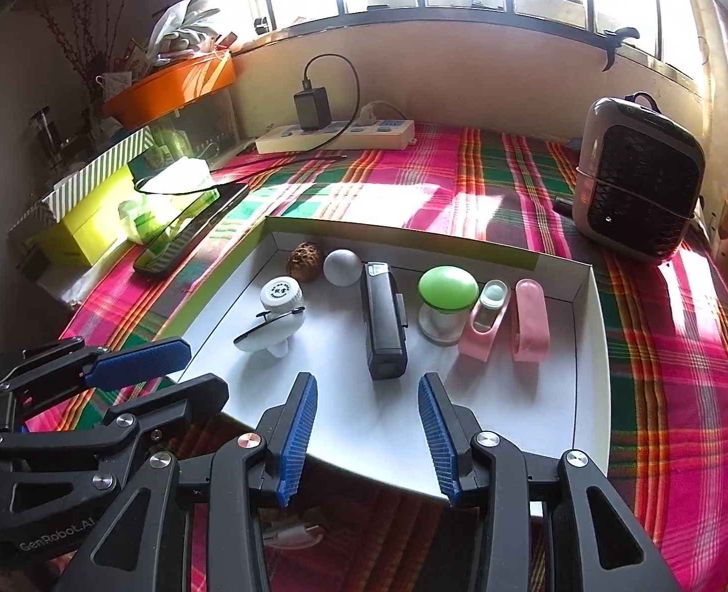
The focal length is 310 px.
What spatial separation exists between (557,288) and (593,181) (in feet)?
0.34

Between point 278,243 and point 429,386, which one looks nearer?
point 429,386

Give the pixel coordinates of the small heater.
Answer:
(637,178)

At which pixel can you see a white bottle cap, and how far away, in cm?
(281, 293), 19.2 cm

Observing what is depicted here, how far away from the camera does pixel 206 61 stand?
1.198 feet

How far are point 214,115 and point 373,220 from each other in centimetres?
46.0

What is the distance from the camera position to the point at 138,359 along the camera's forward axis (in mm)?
118

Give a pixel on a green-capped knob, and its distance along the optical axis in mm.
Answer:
[448,284], 163 mm

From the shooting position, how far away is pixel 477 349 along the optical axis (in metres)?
0.16

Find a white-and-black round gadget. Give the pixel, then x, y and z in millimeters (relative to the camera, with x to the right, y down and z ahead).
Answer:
(270, 336), at (-51, 22, 161)

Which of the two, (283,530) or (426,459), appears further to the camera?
(426,459)

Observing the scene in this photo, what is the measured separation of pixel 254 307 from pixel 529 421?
0.19 metres

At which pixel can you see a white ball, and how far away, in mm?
(342, 267), 202 mm

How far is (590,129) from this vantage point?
169mm

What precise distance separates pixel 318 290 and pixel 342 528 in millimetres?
154

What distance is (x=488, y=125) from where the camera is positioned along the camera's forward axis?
17.01 inches

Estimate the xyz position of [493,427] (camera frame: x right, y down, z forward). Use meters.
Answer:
(0.066, 0.066, 0.136)

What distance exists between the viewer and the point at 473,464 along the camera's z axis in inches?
2.84

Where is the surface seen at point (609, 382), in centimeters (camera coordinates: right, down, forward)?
(11.3, 3.9, 10.5)

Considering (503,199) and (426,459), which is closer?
(426,459)

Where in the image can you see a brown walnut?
(305, 261)

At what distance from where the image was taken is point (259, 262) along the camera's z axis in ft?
0.78

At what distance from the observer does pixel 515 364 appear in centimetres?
15.8
